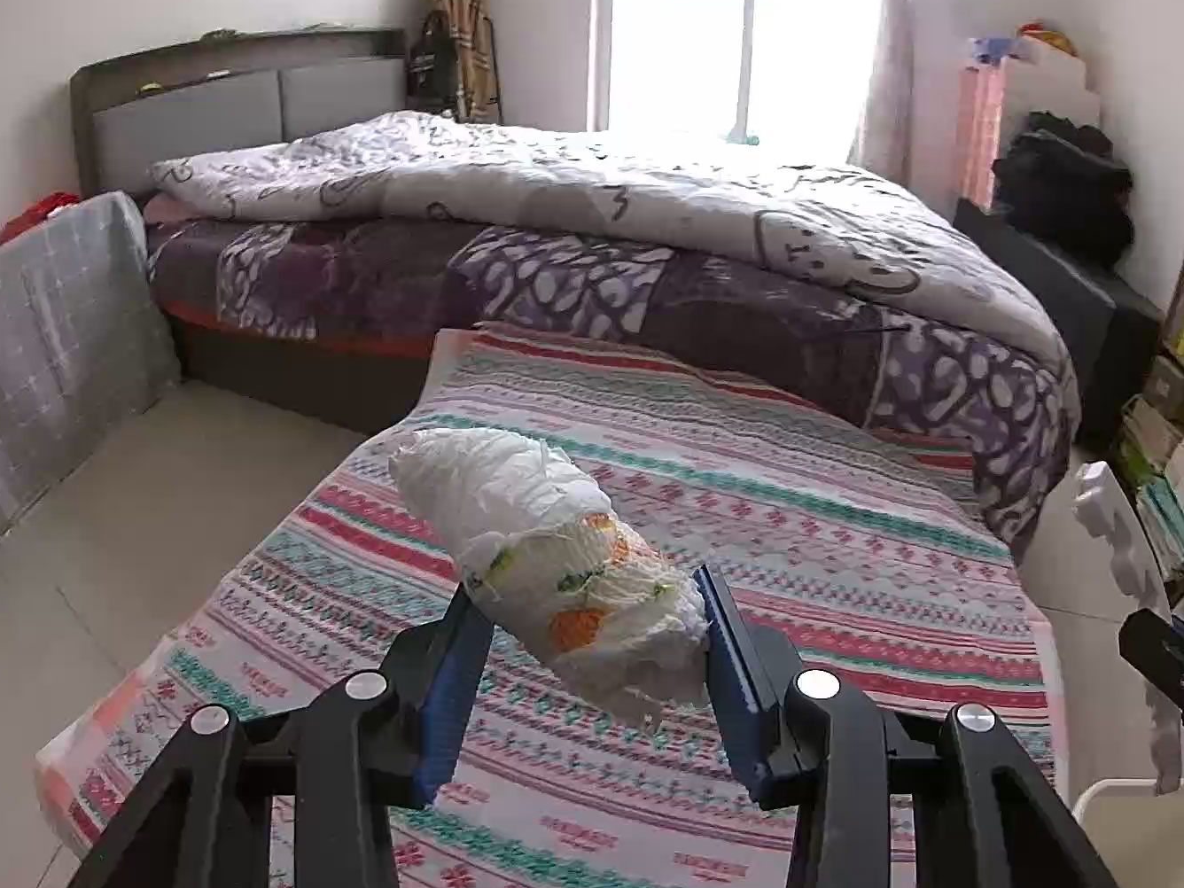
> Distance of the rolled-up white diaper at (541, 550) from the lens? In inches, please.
3.9
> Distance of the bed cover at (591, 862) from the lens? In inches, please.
8.5
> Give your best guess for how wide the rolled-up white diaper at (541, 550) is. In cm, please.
3.1
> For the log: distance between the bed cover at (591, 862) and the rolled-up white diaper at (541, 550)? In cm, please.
22.4
